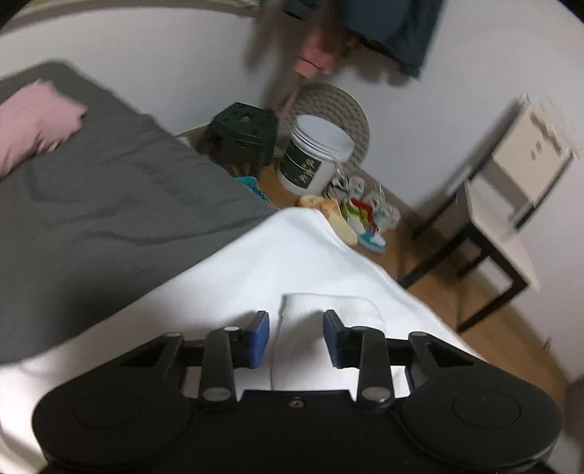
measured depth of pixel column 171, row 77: 26.6 inches
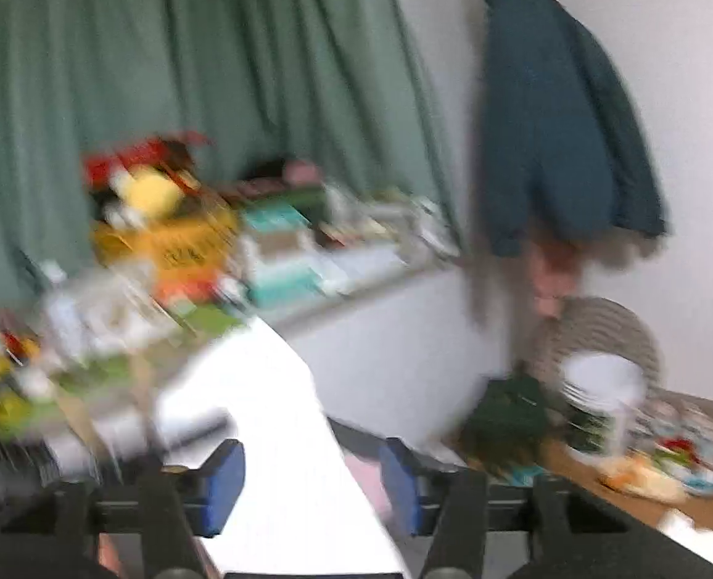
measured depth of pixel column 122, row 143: 46.7 inches
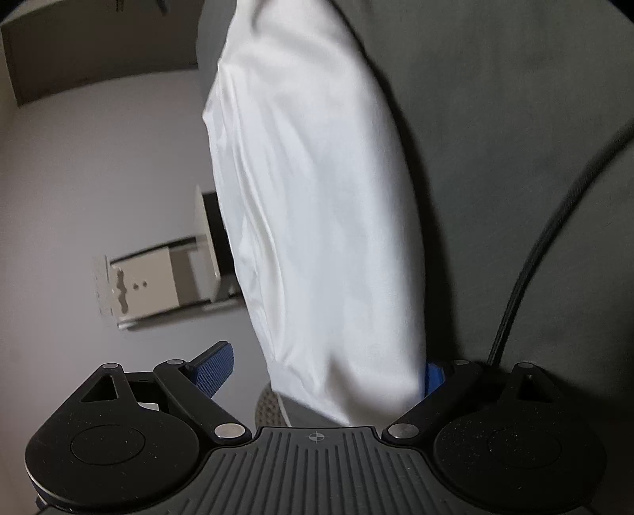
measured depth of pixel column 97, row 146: 57.2 inches
